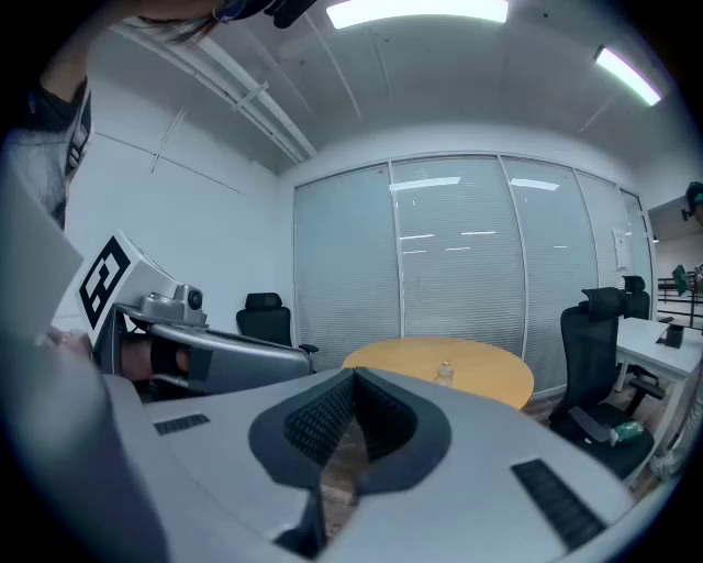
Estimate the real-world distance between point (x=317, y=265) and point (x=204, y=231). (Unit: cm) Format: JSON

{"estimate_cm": 105}

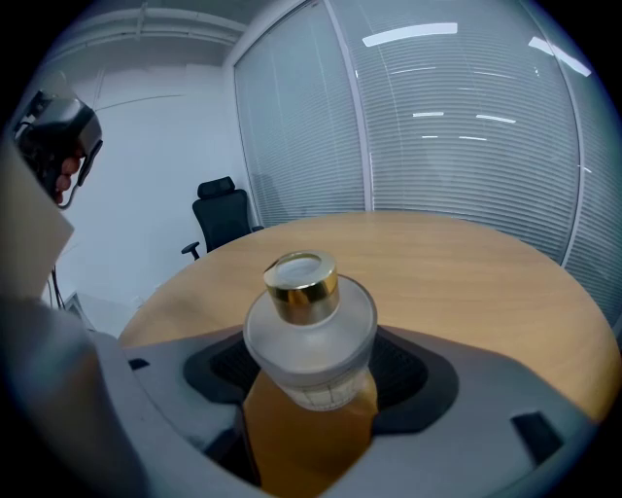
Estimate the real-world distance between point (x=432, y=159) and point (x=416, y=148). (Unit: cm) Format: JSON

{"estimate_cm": 9}

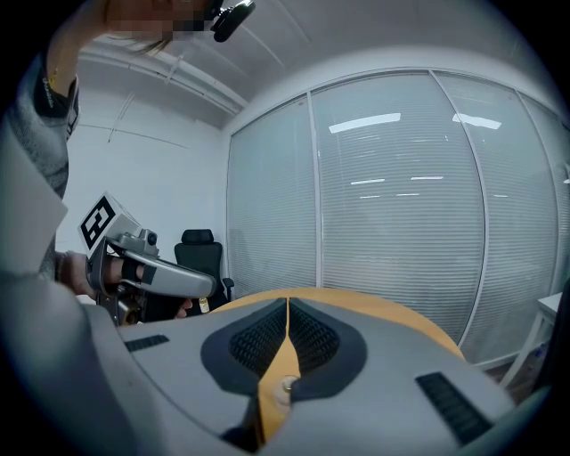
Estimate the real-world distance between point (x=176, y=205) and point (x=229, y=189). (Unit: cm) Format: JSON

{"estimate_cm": 62}

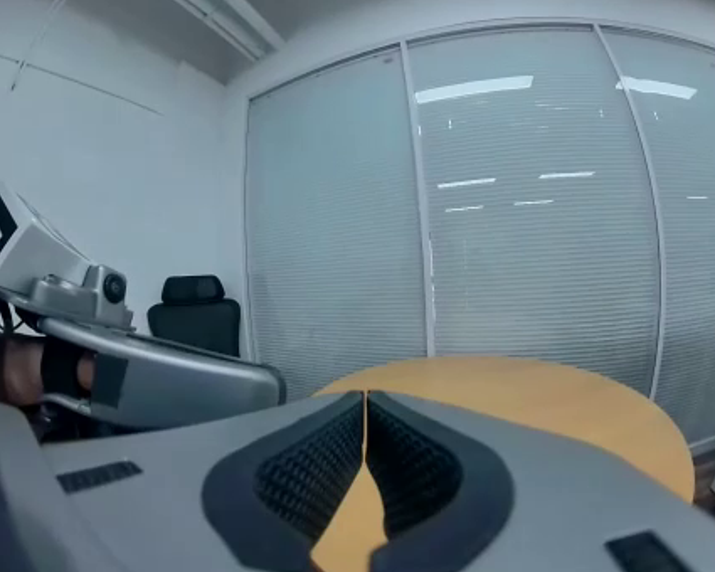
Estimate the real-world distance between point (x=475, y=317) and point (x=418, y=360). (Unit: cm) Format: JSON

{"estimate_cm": 32}

